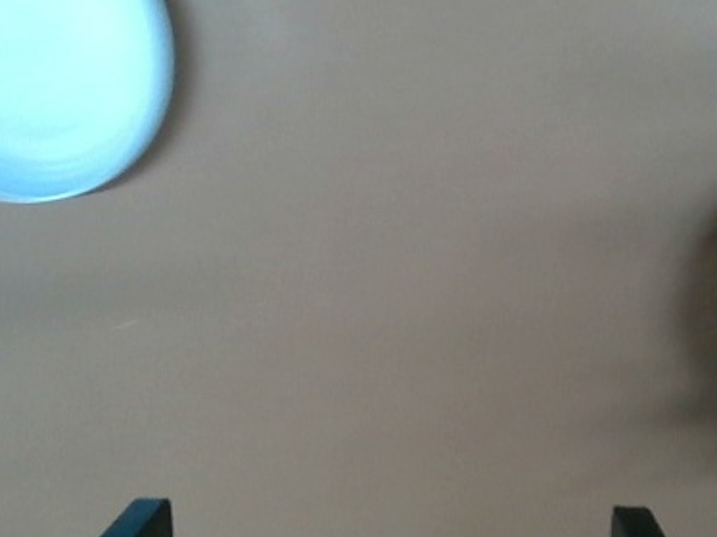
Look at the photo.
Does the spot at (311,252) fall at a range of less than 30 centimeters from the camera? No.
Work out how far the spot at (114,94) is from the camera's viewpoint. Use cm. 49.0 centimeters.
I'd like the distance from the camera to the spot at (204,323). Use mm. 547 millimeters.
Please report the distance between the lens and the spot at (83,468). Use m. 0.599 meters.
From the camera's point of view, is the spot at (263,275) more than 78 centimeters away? No.
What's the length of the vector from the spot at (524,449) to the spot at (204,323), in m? 0.254 meters.
